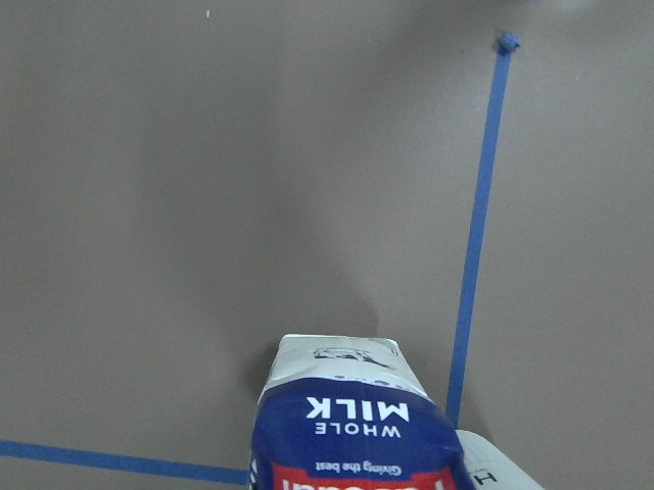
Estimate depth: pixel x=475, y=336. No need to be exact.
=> It's 0.33 m away.
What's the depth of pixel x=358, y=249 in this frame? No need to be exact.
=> That's 0.33 m.
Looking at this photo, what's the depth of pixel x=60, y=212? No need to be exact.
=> Close to 0.31 m.
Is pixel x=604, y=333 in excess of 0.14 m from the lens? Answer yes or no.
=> yes
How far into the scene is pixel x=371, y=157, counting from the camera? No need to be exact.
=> Roughly 0.33 m from the viewpoint.
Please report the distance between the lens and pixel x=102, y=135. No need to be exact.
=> The depth is 0.31 m.
